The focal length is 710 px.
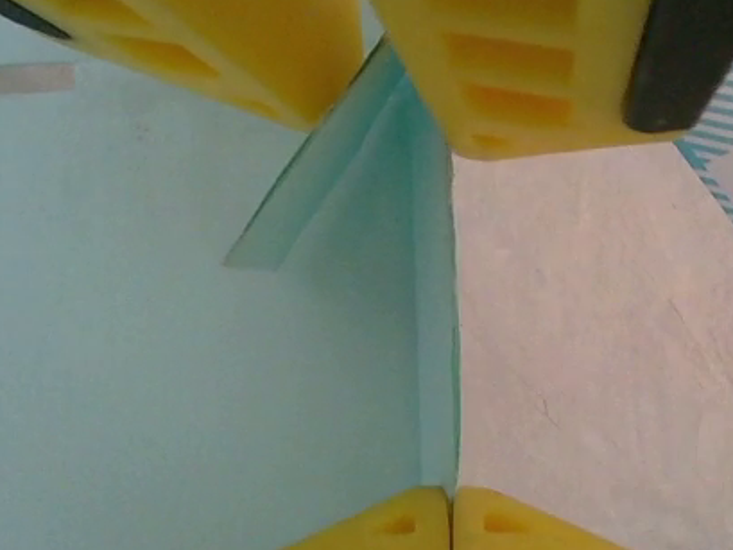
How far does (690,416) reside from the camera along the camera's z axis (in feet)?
1.03

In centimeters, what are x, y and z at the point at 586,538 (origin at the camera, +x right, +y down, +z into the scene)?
(2.4, 2.8, 7.4)

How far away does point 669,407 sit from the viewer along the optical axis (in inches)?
12.09

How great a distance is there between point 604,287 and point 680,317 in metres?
0.06

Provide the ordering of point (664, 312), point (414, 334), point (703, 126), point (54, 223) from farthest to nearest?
point (703, 126)
point (664, 312)
point (54, 223)
point (414, 334)

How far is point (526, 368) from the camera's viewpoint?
0.27 metres

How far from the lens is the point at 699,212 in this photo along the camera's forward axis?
14.54 inches

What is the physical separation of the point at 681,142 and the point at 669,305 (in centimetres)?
12.8

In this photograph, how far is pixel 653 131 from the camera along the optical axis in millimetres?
60

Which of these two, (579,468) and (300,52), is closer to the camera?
(300,52)

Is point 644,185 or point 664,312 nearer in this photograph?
point 664,312

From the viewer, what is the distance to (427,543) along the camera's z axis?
0.247 ft

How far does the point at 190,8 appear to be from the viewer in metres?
0.07

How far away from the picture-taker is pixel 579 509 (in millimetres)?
261

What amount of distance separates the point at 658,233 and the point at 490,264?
0.12m

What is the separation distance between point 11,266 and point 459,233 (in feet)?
0.49

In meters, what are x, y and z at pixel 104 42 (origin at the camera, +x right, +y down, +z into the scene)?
(-0.028, -0.025, 0.079)

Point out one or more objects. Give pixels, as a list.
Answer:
- card (144, 368)
